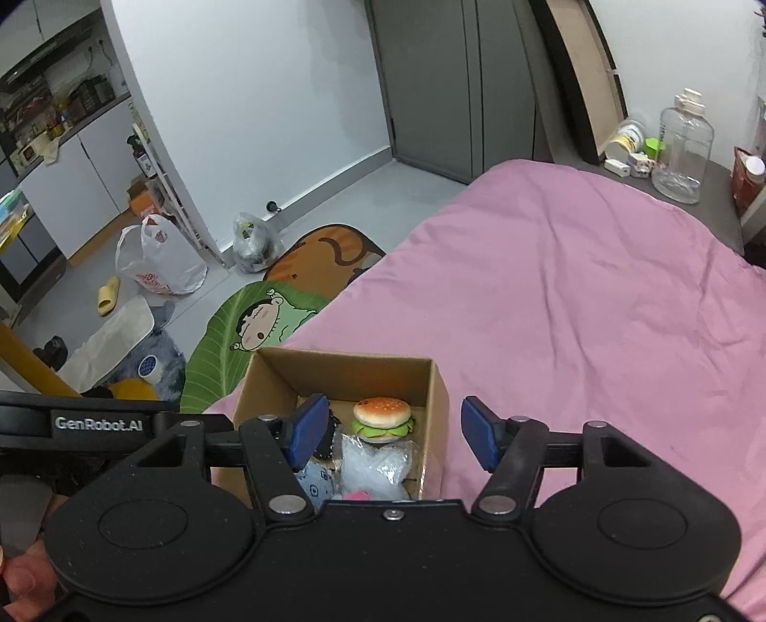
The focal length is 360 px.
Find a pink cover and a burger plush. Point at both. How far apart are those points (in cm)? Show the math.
Pink cover: at (562, 296), depth ≈ 38.0 cm
Burger plush: at (381, 419), depth ≈ 27.7 cm
Difference across the image ≈ 22.9 cm
Depth difference = 38.0 - 27.7 = 10.3 cm
Total distance = √(difference across the image² + depth difference²) = √(22.9² + 10.3²) = 25.1 cm
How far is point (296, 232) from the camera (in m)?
1.357
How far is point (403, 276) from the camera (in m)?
0.445
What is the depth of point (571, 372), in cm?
32.2
